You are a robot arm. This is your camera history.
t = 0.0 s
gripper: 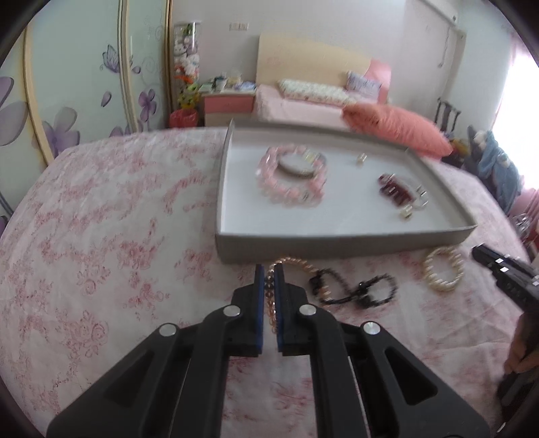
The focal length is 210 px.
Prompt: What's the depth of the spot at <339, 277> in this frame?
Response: Roughly 156 mm

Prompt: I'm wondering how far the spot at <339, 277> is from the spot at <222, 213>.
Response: Roughly 108 mm

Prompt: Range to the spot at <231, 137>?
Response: Roughly 262 mm

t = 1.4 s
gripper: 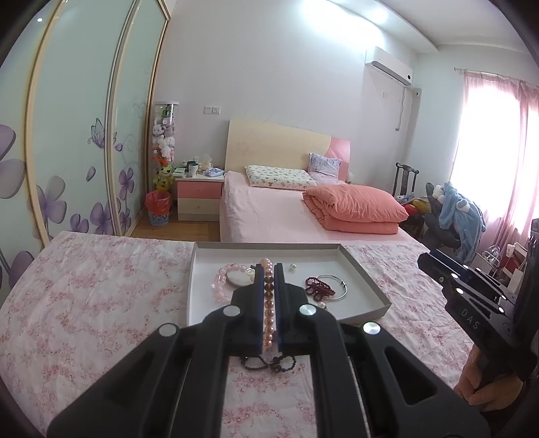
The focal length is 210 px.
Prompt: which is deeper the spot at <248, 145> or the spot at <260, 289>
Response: The spot at <248, 145>

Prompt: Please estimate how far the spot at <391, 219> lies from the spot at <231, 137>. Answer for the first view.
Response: Roughly 229 mm

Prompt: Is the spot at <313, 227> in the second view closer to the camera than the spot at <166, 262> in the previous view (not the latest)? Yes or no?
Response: No

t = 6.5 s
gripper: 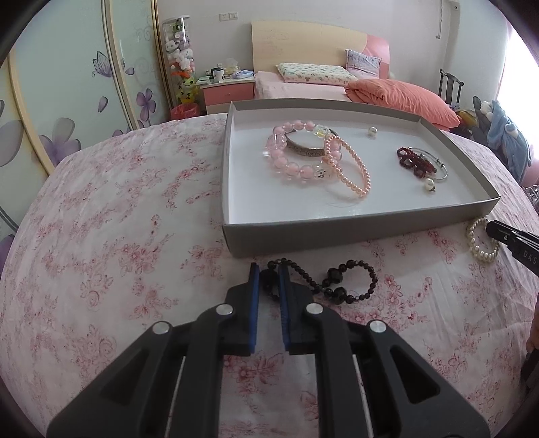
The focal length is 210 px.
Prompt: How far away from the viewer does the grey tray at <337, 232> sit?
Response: Roughly 125 mm

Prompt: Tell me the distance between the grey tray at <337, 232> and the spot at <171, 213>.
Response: Roughly 134 mm

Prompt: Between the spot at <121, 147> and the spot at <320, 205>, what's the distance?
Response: Roughly 308 mm

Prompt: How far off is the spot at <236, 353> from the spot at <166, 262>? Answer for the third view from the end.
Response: Roughly 115 mm

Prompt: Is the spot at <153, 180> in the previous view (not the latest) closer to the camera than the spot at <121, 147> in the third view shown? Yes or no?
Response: No

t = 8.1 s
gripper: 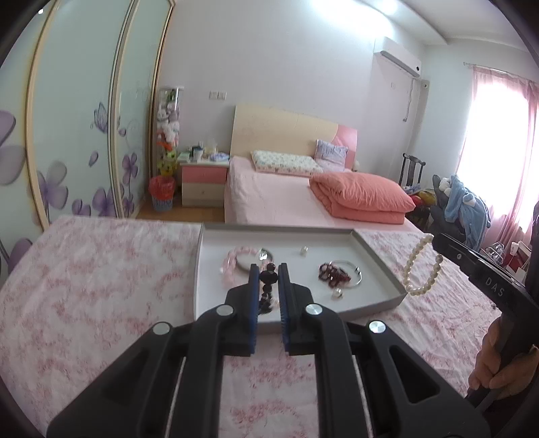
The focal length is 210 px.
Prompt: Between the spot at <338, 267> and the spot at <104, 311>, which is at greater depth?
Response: The spot at <338, 267>

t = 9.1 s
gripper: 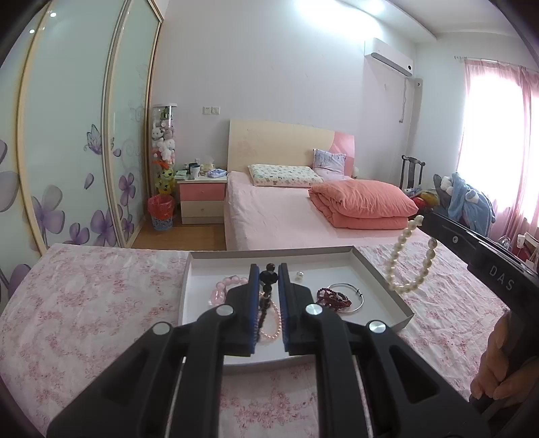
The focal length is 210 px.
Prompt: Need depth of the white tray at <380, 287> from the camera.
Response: Roughly 322 mm

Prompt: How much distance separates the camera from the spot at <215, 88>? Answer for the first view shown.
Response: Roughly 1558 mm

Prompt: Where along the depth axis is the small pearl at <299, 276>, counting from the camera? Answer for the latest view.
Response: Roughly 356 mm

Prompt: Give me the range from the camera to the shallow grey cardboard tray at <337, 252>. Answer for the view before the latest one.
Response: Roughly 411 mm

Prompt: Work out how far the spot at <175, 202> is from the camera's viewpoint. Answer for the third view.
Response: Roughly 172 mm

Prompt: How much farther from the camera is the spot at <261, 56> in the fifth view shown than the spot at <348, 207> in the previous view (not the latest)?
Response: 467 mm

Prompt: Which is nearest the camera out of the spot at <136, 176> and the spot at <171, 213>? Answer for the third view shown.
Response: The spot at <171, 213>

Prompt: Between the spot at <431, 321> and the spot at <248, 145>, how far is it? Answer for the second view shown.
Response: Roughly 2154 mm

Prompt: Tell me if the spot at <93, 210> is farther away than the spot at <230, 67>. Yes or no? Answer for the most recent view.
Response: No

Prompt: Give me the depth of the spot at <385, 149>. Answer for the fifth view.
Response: Roughly 2516 mm

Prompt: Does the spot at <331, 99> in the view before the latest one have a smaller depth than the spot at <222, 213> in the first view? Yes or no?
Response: No

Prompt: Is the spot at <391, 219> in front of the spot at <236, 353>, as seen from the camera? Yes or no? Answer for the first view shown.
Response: No

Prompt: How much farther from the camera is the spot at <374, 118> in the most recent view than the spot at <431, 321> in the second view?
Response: 1987 mm

